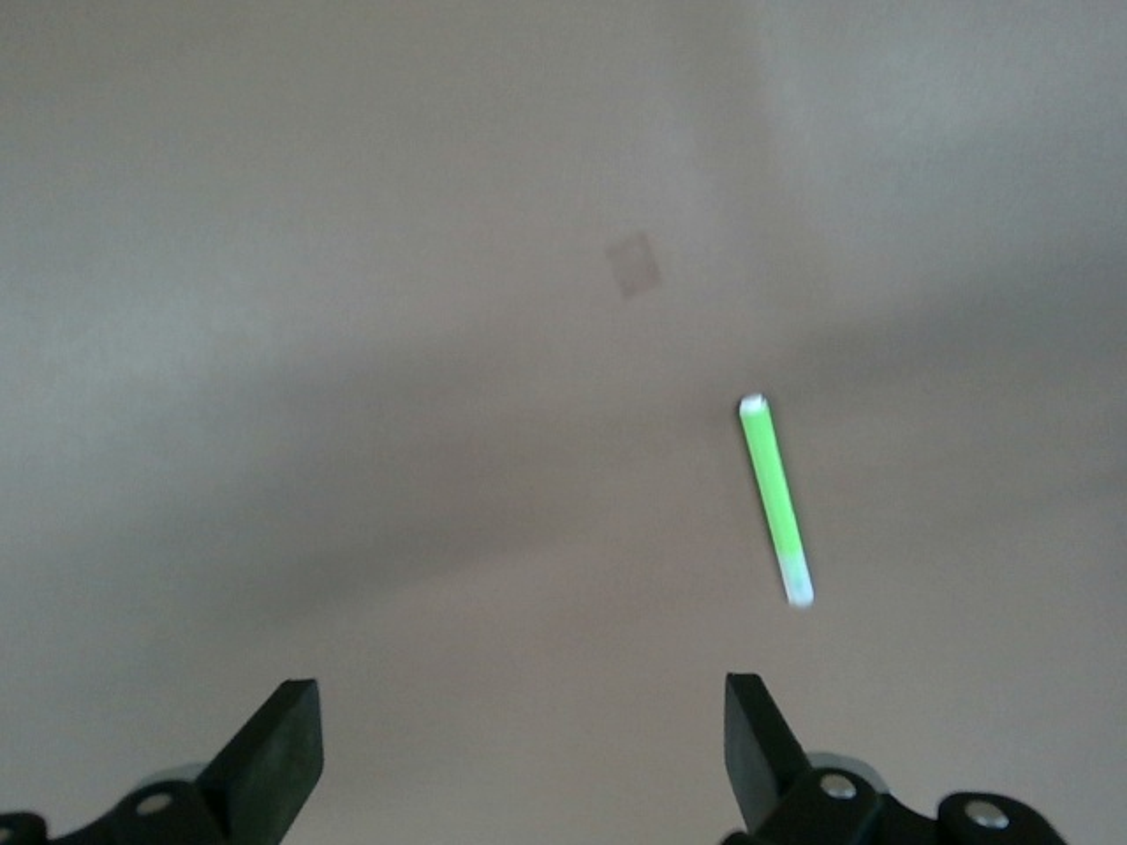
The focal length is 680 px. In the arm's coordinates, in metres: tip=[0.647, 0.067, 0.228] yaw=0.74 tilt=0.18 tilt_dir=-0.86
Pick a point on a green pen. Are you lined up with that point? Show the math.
Green pen: pixel (758, 423)
Spot straight below the gripper: (552, 428)
Gap right in the image ≈ 0.115 m
Gap up in the image ≈ 0.003 m
Image right, in the arm's axes = (cos(yaw), sin(yaw)) = (cos(0.74), sin(0.74)) = (0.738, 0.674)
Image up, in the arm's axes = (-sin(yaw), cos(yaw)) = (-0.674, 0.738)
Move = gap right × image right + gap up × image up = 0.115 × (0.738, 0.674) + 0.003 × (-0.674, 0.738) = (0.083, 0.080) m
New position = tip + move = (0.647, 0.067) + (0.083, 0.080) = (0.730, 0.147) m
Length of the move = √(0.083² + 0.080²) = 0.115 m
Lined up (within 0.02 m)? 0.115 ≥ 0.02, so no
